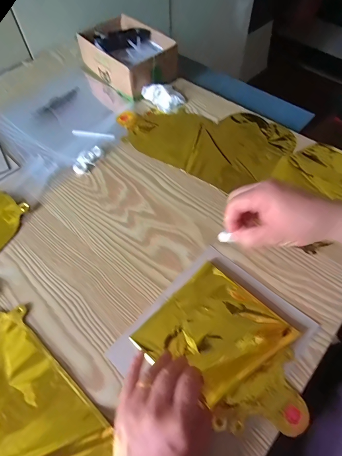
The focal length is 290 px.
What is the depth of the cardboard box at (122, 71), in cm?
60.8
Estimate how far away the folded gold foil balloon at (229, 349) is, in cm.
31.9
